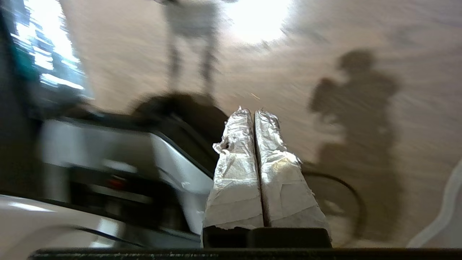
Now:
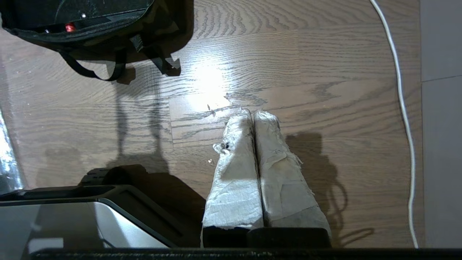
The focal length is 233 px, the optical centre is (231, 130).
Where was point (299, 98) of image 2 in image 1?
[369, 42]
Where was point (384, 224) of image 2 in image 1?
[421, 185]
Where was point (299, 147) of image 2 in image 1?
[352, 97]
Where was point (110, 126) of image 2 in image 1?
[165, 51]
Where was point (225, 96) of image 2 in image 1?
[284, 31]
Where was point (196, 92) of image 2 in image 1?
[254, 23]
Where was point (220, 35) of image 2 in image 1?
out of view
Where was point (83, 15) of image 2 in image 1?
out of view
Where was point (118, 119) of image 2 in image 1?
[173, 45]
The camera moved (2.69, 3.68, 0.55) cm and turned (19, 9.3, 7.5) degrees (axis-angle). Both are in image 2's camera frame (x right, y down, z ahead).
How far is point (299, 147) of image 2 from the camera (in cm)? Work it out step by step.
Same point in image 1: (352, 97)
Lens distortion: small
Without the rotation = (352, 97) rotated by (-19, -9.3, -7.5) degrees = (307, 162)
Shift in y = 162 - 147 = 15 px
Pixels from centre = 162 - 130 = 32 px
Depth = (focal length × move down - pixels from centre × move ahead) / shift = (233 × 3.68 - 32 × 0.55) / 15 = (857.44 - 17.6) / 15 = 839.84 / 15 = 56.0 cm
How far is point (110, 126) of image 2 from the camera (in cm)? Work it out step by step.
Same point in image 1: (165, 51)
Lens distortion: small
Without the rotation = (165, 51) rotated by (-19, -9.3, -7.5) degrees = (121, 140)
Shift in y = 140 - 126 = 14 px
Pixels from centre = 140 - 130 = 10 px
Depth = (focal length × move down - pixels from centre × move ahead) / shift = (233 × 3.68 - 10 × 0.55) / 14 = (857.44 - 5.5) / 14 = 851.94 / 14 = 60.9 cm
